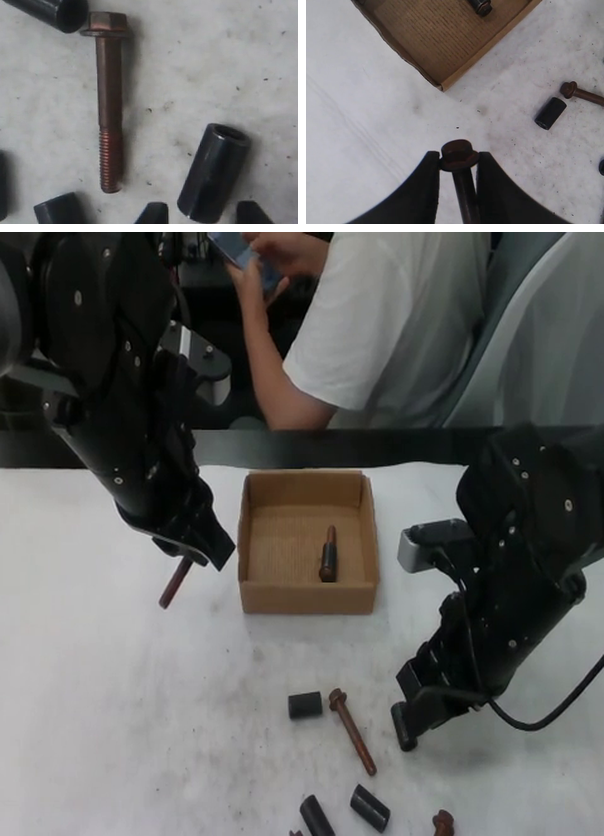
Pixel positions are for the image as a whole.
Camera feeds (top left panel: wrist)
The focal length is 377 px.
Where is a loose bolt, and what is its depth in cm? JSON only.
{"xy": [109, 102], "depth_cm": 15.0}
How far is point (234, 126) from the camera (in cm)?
14.3
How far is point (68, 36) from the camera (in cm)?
16.4
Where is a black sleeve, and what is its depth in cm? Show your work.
Position in the image: (214, 173)
Edge pixels: (195, 221), (232, 127)
Apparent span = √((232 - 195)² + (221 - 127)²) = 101 px
Actual span ≈ 3.7 cm
Distance = focal length · actual span / apparent span = 377 · 3.7 / 101 = 13.8 cm
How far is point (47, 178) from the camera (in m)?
0.18
